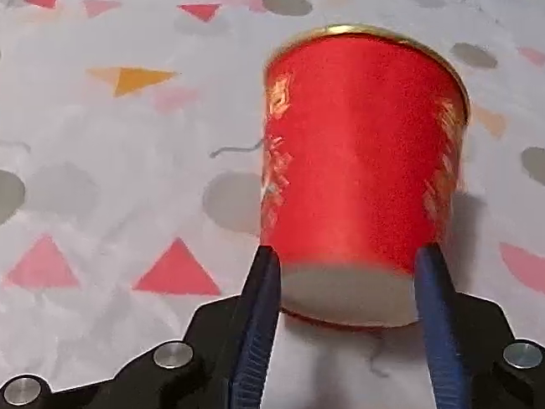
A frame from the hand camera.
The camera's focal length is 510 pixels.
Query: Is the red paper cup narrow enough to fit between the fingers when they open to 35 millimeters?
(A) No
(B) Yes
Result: A
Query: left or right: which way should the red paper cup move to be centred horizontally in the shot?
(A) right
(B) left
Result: B
